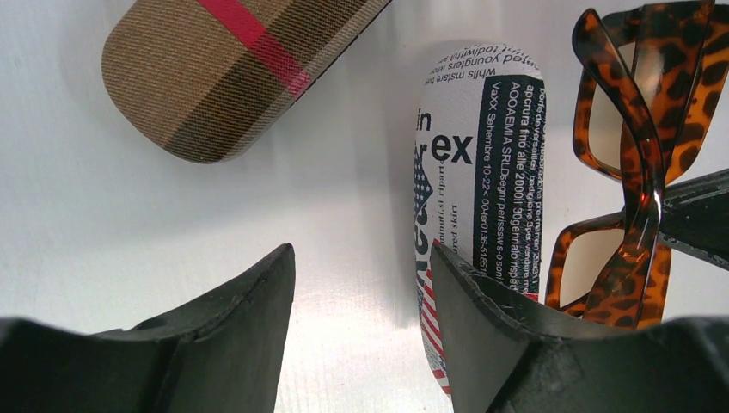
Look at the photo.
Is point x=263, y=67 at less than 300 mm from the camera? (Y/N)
Y
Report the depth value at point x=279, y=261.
I'd estimate 120 mm.
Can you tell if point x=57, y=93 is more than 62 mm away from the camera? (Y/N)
Y
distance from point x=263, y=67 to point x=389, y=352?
Close to 162 mm.
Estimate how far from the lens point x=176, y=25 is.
Estimated at 125 mm.
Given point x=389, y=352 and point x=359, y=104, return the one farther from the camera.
The farther one is point x=389, y=352.
